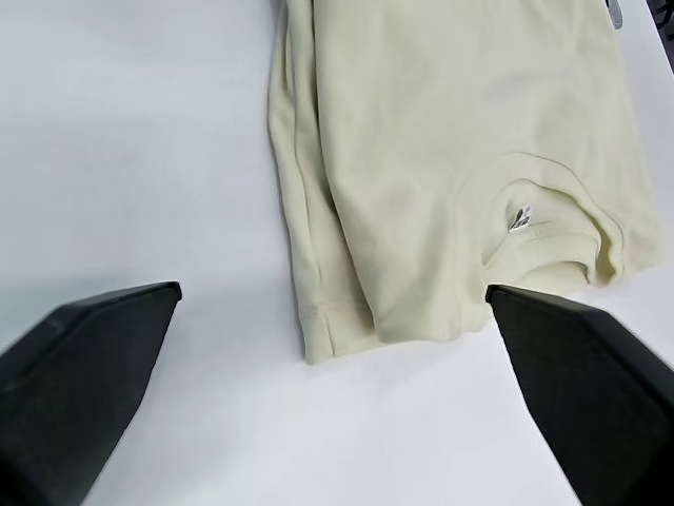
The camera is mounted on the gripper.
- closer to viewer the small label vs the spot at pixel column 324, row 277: The spot at pixel column 324, row 277.
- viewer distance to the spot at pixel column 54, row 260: 96 mm.
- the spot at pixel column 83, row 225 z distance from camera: 100 mm.
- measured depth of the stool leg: Can't see any stool leg.
